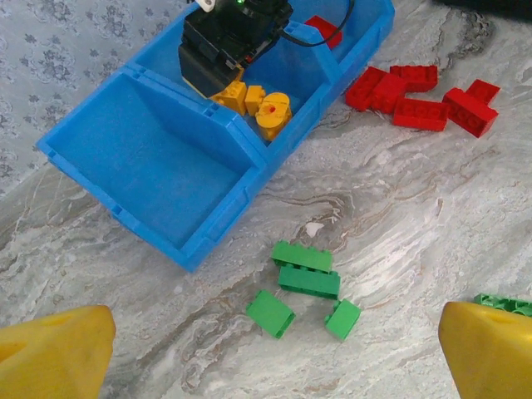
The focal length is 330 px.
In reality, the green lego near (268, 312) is 4 cm wide.
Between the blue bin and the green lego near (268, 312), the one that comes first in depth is the green lego.
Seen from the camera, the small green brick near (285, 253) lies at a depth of 36 cm.
